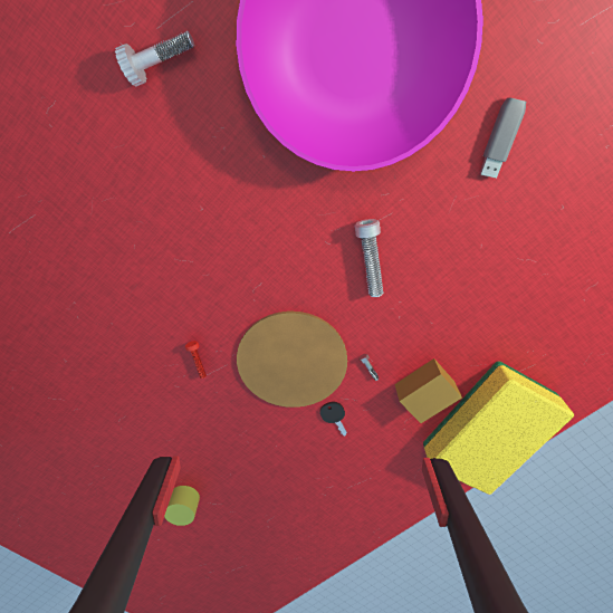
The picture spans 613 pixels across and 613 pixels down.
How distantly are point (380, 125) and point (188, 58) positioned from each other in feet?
0.445

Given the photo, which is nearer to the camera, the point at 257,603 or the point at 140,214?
the point at 140,214

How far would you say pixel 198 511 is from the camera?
0.494 metres

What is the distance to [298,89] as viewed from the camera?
307 mm

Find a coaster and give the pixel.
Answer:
(291, 358)

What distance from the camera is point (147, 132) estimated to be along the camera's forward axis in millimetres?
327

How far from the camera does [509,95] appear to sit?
1.029 ft

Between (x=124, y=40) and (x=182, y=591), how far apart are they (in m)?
0.575

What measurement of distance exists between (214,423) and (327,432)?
0.109 metres

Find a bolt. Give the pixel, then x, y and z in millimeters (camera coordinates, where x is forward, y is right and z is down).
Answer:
(371, 254), at (349, 49, -40)

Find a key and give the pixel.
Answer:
(334, 414)

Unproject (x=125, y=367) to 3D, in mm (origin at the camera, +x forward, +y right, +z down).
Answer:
(414, -163, 55)

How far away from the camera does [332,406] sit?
427mm

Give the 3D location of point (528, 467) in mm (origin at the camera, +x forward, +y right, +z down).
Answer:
(1322, 639, 462)

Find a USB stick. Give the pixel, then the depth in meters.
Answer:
(503, 136), 0.315 meters

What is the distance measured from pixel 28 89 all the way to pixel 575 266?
42.5cm

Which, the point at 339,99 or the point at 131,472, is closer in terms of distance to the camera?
the point at 339,99

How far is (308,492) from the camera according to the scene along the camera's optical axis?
1.573 ft

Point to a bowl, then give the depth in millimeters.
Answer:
[357, 70], 305 millimeters

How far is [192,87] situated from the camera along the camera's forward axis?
1.029 feet

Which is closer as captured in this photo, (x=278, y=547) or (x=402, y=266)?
(x=402, y=266)

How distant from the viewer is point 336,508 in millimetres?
489
